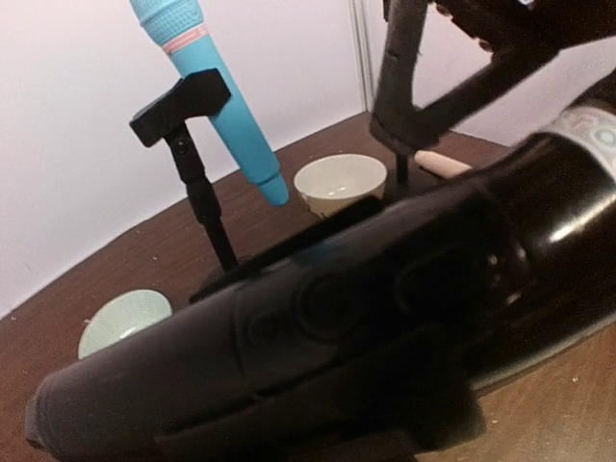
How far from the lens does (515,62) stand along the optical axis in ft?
0.290

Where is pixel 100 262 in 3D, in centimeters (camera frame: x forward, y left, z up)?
(45.4, 35.6, -3.6)

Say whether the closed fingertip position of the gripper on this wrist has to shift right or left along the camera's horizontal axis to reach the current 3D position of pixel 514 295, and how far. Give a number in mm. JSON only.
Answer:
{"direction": "right", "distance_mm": 23}

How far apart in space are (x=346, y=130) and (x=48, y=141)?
0.601m

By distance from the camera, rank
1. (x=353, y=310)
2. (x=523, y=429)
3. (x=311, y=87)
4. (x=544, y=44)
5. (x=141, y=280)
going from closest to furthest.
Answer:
(x=353, y=310)
(x=544, y=44)
(x=523, y=429)
(x=141, y=280)
(x=311, y=87)

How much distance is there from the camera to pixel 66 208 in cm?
45.4

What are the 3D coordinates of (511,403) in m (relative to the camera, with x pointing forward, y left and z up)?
(0.209, -0.159, -0.133)

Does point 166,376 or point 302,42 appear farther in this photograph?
point 302,42

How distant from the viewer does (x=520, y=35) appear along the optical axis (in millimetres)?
87

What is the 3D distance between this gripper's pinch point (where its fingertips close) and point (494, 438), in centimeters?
19.4

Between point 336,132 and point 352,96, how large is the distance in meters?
0.172

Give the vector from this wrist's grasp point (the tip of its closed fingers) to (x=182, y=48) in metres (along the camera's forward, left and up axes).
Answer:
(0.092, 0.094, 0.186)

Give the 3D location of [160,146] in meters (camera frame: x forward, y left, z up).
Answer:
(0.534, 0.288, 0.173)

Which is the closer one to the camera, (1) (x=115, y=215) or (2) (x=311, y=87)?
(1) (x=115, y=215)

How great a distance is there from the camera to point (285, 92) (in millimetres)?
661

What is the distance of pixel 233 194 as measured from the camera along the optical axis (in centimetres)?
54.3

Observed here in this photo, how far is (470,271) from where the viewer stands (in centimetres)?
3.5

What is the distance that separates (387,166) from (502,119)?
30.2 centimetres

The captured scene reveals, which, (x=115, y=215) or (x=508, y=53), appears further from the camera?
(x=115, y=215)

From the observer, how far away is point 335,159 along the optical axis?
0.445 meters

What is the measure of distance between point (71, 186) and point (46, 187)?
1.87 inches

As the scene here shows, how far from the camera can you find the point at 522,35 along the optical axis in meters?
0.087

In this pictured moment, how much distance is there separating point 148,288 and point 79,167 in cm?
27.2

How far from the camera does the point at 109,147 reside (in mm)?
471

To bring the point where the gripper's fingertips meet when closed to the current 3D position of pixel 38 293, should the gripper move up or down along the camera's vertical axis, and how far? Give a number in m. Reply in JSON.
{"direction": "down", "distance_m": 0.038}

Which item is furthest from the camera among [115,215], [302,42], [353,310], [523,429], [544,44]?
[302,42]

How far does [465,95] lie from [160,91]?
0.565 metres
